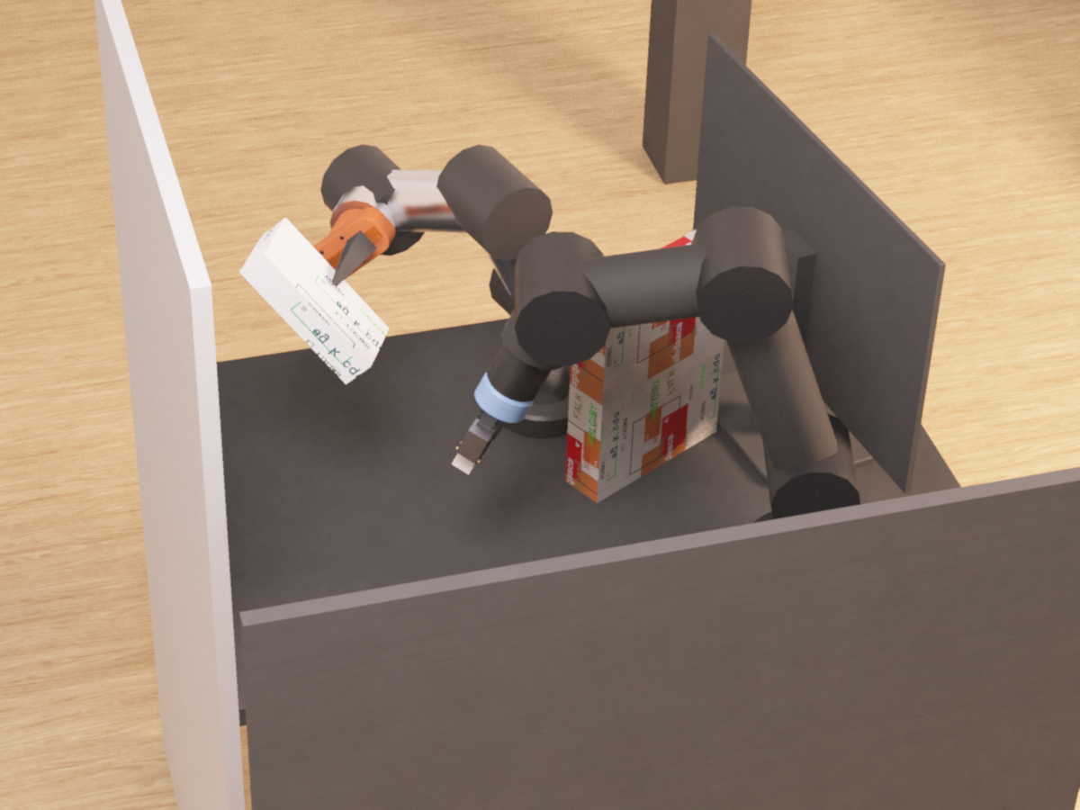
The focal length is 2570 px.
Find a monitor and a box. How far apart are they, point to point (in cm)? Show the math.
Monitor: at (833, 269), depth ~ 299.2 cm
Box: at (315, 301), depth ~ 285.3 cm
Difference in the image plane ~ 59.4 cm
Depth difference = 299.2 - 285.3 = 13.9 cm
Straight-line distance = sqrt(difference in the image plane**2 + depth difference**2) = sqrt(59.4**2 + 13.9**2) = 61.0 cm
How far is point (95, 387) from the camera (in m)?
4.31
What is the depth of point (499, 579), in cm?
249.2
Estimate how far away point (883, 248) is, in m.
2.87
